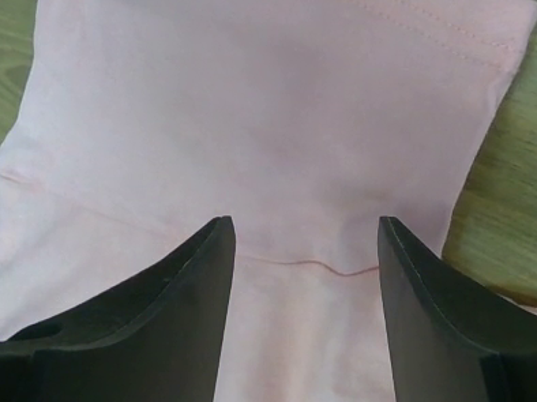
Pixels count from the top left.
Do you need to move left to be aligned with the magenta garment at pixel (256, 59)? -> Yes.
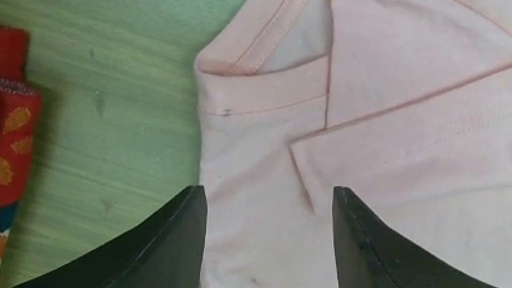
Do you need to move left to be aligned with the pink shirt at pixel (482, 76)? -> No.
